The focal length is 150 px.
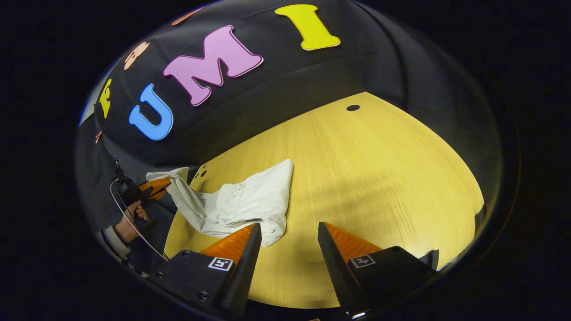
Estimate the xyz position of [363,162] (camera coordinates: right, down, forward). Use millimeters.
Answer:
(183, -3, 305)

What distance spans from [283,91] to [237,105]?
0.219 metres

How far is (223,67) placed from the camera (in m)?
0.405

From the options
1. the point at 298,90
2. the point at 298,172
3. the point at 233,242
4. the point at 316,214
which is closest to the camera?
the point at 233,242

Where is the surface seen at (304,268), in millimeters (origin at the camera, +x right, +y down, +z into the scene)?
(33, 216, 194)

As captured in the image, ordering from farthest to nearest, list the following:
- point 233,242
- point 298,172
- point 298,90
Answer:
point 298,90, point 298,172, point 233,242

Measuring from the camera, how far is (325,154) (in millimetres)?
391

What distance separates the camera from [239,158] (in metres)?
0.646

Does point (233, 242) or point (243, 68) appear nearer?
point (233, 242)

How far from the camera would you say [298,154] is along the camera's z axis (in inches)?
17.84

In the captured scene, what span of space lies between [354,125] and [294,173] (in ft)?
0.885

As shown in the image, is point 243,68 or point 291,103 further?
point 291,103

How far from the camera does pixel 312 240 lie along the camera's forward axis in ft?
0.769

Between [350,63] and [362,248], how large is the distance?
0.723 m

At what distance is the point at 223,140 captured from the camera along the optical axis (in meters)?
0.732

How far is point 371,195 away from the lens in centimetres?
24.0

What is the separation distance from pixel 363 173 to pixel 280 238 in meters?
0.241

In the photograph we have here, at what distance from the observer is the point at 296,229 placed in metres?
0.269

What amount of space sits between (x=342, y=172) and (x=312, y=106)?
0.460m

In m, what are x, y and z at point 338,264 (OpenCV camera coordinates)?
(0.036, 0.077, 0.070)

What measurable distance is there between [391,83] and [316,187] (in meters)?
0.639

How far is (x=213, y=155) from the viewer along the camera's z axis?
806 mm

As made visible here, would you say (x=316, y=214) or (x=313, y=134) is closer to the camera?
(x=316, y=214)
